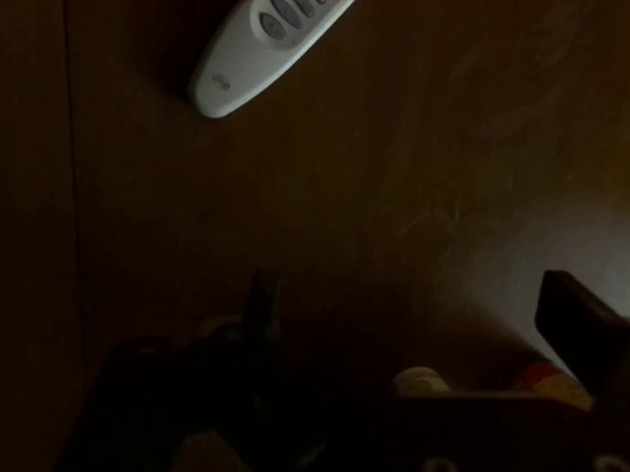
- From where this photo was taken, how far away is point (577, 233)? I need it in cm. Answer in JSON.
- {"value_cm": 41.1}
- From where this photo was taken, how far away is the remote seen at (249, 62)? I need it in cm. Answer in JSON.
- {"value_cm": 28.8}
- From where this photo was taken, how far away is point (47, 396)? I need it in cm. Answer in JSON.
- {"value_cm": 36.2}
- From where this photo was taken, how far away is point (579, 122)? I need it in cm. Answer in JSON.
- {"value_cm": 38.3}
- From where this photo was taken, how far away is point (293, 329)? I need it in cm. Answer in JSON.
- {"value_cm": 38.6}
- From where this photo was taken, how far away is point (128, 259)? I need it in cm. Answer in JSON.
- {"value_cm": 34.5}
